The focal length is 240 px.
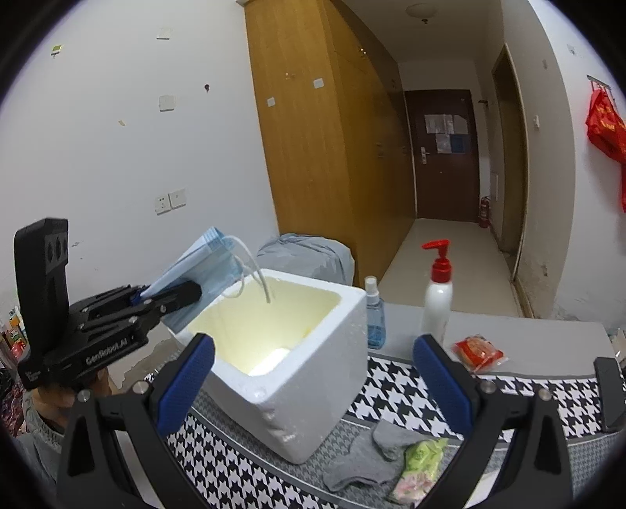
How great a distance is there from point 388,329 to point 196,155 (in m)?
1.23

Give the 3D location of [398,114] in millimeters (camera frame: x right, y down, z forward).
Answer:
(1054, -1886, 2398)

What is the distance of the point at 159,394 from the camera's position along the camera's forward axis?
0.199 feet

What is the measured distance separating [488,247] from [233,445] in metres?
2.99

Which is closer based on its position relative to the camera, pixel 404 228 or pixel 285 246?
pixel 285 246

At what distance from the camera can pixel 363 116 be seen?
4.636 feet

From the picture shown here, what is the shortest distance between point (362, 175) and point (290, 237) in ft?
2.11

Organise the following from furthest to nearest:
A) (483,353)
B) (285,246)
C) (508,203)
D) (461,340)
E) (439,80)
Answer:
(439,80), (508,203), (285,246), (461,340), (483,353)

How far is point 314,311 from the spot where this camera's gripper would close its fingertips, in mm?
179

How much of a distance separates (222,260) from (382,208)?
6.235 ft

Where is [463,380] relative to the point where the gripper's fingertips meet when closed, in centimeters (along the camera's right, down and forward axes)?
(5.3, 0.5, -6.2)

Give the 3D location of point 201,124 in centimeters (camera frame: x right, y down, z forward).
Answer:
(-61.7, -78.0, 104.6)

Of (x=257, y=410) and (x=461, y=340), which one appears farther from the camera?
(x=461, y=340)

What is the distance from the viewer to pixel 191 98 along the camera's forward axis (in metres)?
0.94

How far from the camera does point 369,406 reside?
0.938 feet

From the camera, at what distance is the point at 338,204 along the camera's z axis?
1.40 metres

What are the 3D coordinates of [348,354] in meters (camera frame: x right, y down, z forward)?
(0.038, 0.095, 0.247)

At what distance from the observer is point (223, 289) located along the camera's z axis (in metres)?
0.20

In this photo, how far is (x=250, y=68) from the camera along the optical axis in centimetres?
121.0

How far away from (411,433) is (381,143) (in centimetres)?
204.3

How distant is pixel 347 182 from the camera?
1.31 meters

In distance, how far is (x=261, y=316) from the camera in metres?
0.35

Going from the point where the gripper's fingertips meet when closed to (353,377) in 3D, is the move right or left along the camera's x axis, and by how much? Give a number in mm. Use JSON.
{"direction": "right", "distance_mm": 49}

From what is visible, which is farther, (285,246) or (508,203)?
(508,203)

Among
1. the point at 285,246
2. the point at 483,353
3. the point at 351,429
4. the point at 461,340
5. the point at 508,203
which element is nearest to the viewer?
the point at 351,429

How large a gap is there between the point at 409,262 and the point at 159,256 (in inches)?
84.22

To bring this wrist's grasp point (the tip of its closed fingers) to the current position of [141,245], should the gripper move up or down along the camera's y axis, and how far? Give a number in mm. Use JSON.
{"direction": "up", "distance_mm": 133}
